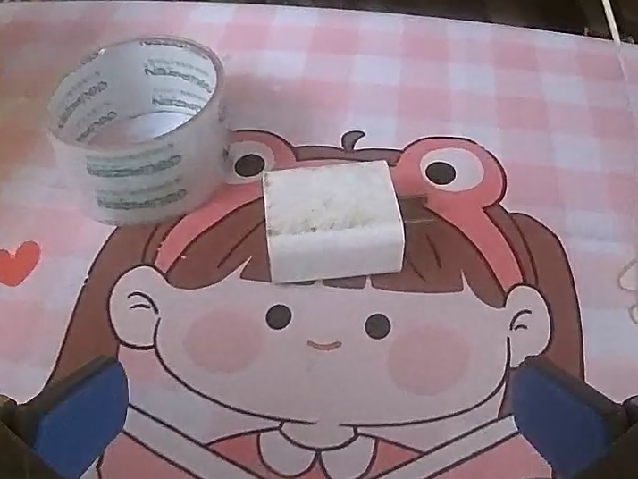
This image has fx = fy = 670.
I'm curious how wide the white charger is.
Something like 5.0 cm.
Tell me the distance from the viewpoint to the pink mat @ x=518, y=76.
Estimated at 34.8 cm.
